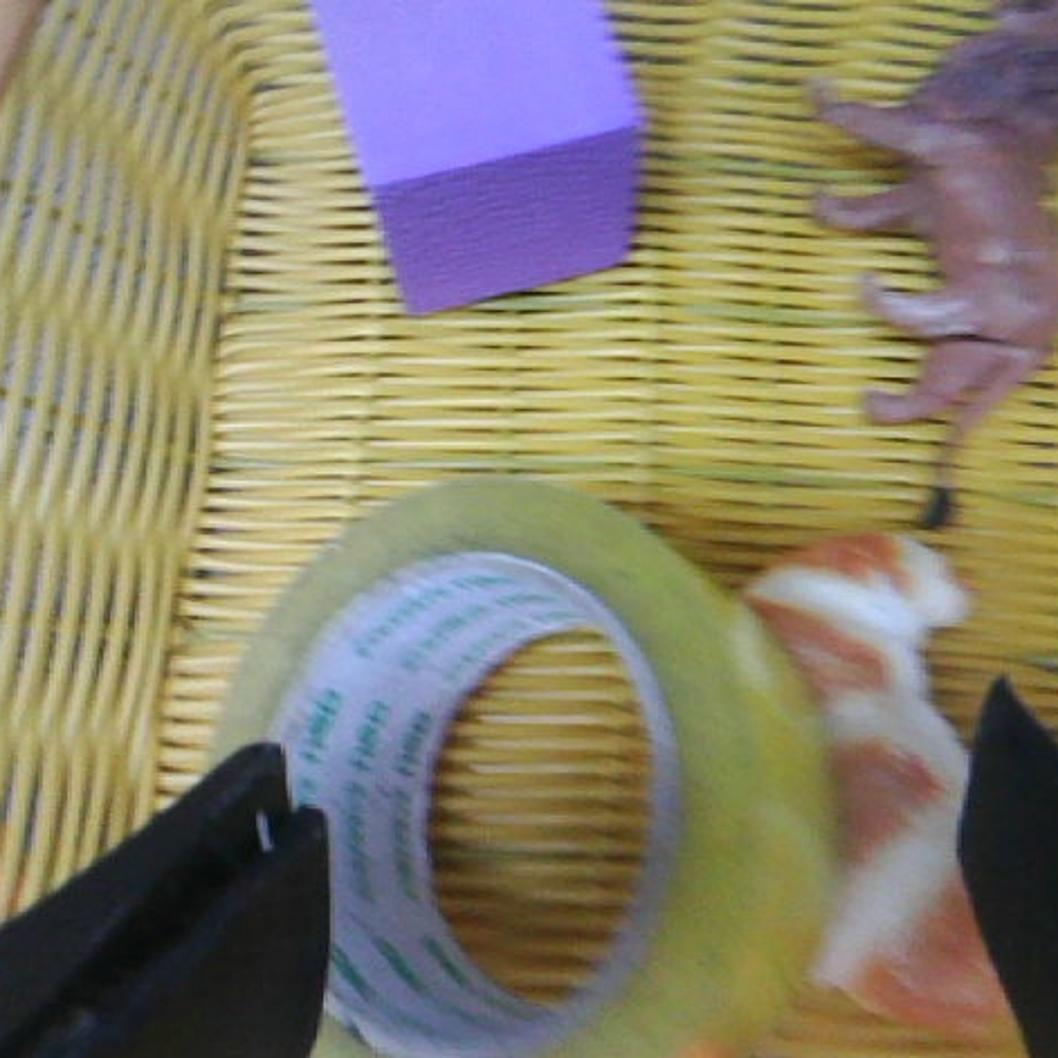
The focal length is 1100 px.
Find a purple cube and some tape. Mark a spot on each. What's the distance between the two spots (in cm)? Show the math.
Purple cube: pixel (490, 111), depth: about 22.8 cm
Tape: pixel (389, 630), depth: about 21.7 cm
Difference across the image: about 10.7 cm
Depth difference = 22.8 - 21.7 = 1.1 cm
Total distance = sqrt(difference across the image^2 + depth difference^2) = sqrt(10.7^2 + 1.1^2) = 10.8 cm
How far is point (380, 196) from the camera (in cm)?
22.6
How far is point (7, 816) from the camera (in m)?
0.227
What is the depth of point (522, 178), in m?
0.235
